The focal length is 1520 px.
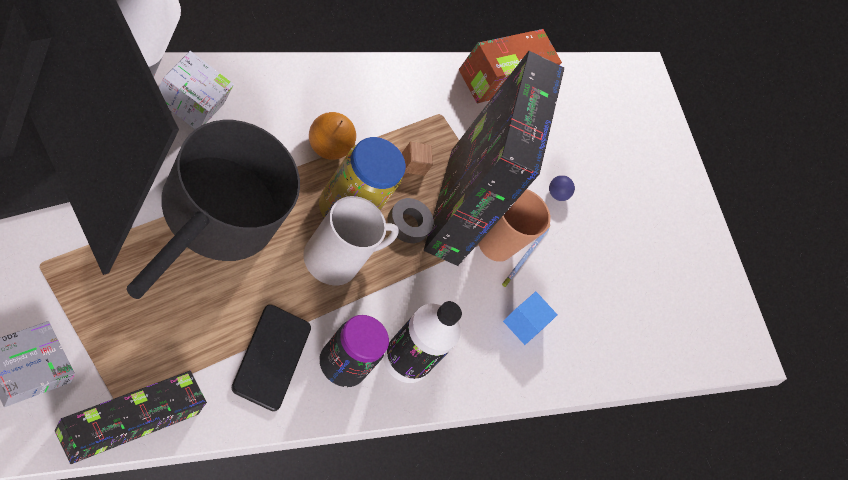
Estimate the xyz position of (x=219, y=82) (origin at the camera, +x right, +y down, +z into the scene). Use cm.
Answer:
(-28.8, -22.2, 213.6)

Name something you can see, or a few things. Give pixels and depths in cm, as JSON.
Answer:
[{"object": "cube", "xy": [530, 318], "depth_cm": 216.2}, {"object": "box", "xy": [194, 90], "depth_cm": 211.3}]

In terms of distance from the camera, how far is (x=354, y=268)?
2.079m

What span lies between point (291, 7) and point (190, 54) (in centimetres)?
145.9

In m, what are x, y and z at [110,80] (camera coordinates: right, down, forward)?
(-0.348, -0.177, 1.683)

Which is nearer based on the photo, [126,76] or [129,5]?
[126,76]

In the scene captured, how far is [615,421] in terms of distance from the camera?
3.367 metres

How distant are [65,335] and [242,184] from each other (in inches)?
13.77

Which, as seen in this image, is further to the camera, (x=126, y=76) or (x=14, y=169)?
(x=14, y=169)

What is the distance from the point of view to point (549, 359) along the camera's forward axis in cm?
219.9

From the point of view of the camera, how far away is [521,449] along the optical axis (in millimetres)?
3236

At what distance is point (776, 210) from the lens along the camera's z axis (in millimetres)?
3881

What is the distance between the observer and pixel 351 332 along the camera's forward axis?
1977mm

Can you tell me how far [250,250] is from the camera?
6.747 ft

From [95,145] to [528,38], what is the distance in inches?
33.53

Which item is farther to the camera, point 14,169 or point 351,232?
point 351,232

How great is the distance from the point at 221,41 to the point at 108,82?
1778 millimetres

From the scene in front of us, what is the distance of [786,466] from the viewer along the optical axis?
11.470ft
